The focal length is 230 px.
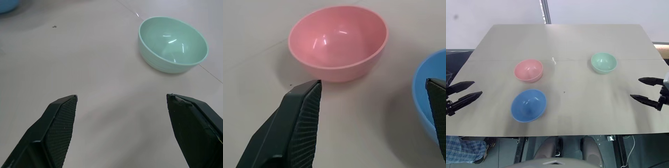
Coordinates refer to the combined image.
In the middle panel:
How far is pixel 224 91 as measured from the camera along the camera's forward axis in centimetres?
33.7

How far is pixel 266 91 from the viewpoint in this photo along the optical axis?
1.061 feet

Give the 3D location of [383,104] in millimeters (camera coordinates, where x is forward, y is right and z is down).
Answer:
(274, 60, 24)

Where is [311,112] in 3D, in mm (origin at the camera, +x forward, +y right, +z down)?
(84, -8, 10)

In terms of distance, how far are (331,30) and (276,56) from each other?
0.321 feet

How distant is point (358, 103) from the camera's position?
28.2 cm

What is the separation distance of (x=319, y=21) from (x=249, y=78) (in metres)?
0.135

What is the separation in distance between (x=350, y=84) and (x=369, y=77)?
1.09 inches

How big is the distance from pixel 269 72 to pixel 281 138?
295 mm

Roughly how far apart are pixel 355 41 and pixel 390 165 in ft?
0.619

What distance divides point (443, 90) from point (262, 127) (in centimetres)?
6.5

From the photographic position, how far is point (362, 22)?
33.3cm

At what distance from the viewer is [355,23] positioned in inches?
13.51

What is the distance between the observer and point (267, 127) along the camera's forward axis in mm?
70

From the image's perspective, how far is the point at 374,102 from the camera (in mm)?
278

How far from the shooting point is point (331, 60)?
33.3cm

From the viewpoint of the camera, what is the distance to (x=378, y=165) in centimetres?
22.9

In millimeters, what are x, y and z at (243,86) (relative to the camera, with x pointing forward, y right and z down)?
(337, -131, 4)
